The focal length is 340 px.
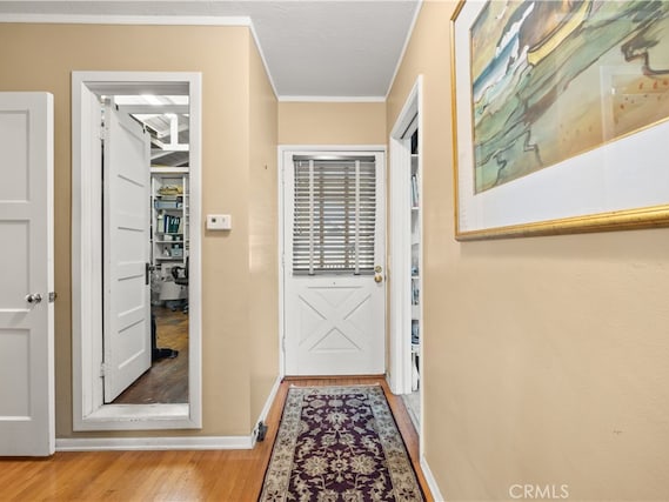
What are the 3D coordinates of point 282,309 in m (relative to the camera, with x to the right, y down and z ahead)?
(-0.48, 0.55, 3.15)

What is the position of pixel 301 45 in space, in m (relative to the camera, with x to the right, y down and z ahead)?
(-0.22, -1.40, 2.31)

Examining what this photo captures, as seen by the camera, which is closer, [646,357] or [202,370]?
[646,357]

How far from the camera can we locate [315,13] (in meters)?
2.00

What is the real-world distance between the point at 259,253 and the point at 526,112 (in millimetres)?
1873

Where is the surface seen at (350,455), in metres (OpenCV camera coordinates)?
(0.09, 1.19, 1.97)

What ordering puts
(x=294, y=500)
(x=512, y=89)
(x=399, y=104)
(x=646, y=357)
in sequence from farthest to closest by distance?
(x=399, y=104)
(x=294, y=500)
(x=512, y=89)
(x=646, y=357)

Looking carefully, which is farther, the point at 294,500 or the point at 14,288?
the point at 14,288

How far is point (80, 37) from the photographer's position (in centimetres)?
203

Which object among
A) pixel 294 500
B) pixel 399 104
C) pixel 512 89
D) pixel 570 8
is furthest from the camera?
pixel 399 104

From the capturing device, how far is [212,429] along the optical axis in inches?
80.9

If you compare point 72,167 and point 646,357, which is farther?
point 72,167

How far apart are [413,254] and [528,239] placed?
2358 millimetres

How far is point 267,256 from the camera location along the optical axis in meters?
2.69

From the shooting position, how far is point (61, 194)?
6.63 ft

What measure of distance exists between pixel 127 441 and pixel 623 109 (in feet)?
8.75

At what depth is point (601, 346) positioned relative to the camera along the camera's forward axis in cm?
67

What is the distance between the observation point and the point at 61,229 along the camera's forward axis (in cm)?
202

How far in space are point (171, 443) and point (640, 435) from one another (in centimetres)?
227

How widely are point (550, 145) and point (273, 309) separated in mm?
2498

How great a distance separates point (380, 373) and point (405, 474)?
54.3 inches

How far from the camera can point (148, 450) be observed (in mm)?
2040

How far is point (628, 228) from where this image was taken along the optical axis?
0.59 meters
